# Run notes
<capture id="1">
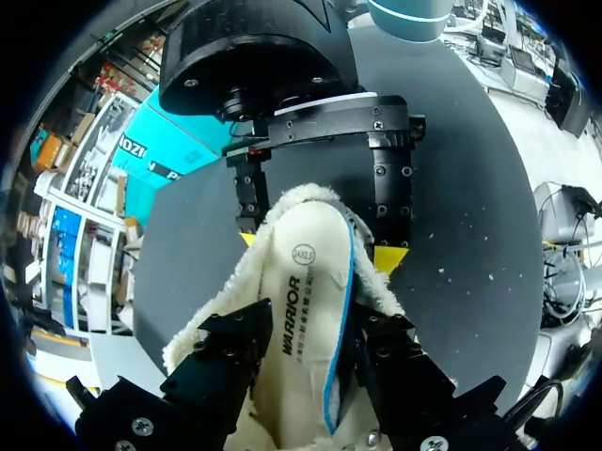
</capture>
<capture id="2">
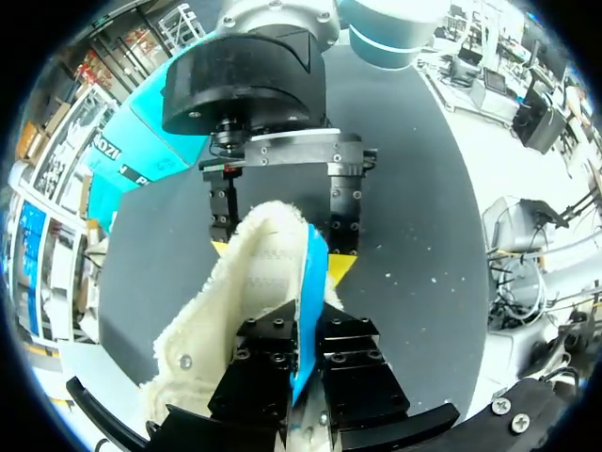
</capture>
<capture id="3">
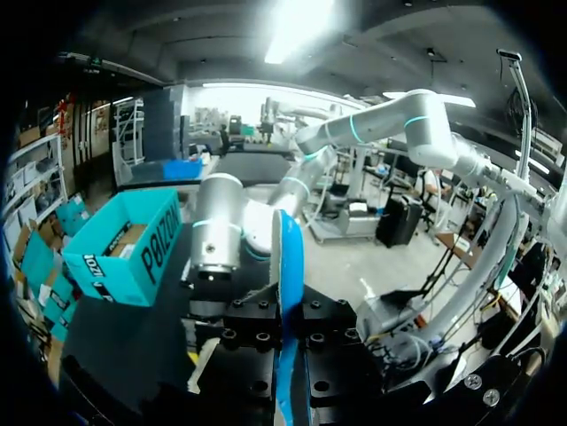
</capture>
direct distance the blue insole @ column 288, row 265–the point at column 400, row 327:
1068 mm.
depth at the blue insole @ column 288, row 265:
95 mm.
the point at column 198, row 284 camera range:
284 mm.
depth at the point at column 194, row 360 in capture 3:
237 mm.
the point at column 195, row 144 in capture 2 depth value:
262 mm.
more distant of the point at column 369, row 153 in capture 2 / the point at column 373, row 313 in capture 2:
The point at column 373, row 313 in capture 2.
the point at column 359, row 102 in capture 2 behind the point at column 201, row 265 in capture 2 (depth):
35 mm.
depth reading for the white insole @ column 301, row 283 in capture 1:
113 mm.
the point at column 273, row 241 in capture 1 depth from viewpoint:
128 mm.
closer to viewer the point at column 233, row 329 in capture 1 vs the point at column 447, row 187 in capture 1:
The point at column 233, row 329 in capture 1.
